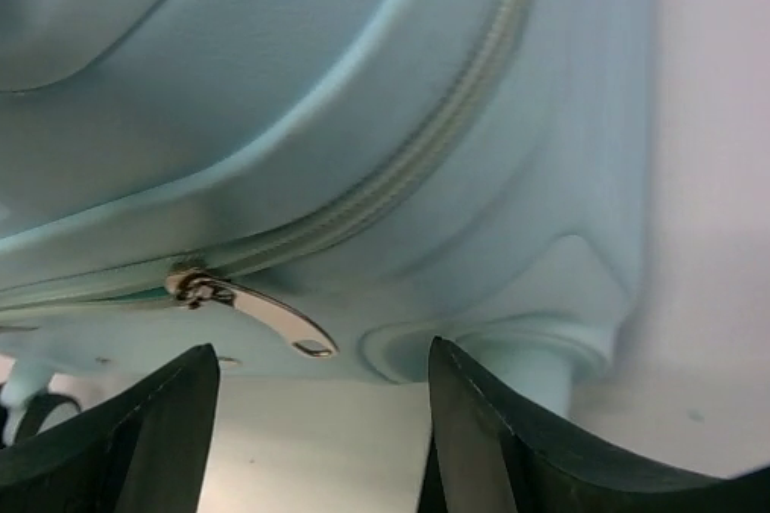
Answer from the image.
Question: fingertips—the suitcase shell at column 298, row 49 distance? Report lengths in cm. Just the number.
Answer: 8.2

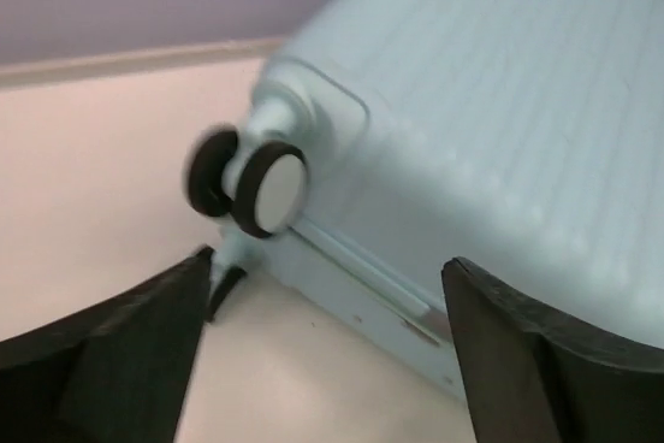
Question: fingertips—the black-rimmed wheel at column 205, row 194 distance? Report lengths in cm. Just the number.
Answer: 13.5

